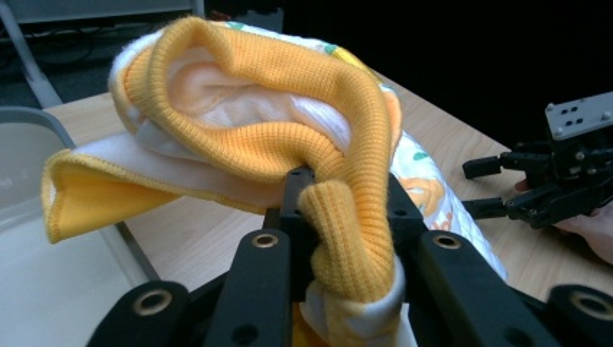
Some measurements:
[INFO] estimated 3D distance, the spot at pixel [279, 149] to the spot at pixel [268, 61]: 1.0 in
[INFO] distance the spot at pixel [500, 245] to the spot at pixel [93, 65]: 69.7 in
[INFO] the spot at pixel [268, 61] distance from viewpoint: 3.6 in
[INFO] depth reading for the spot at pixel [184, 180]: 4.1 in
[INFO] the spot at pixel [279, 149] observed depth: 3.8 in
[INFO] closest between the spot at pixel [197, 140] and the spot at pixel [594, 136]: The spot at pixel [197, 140]
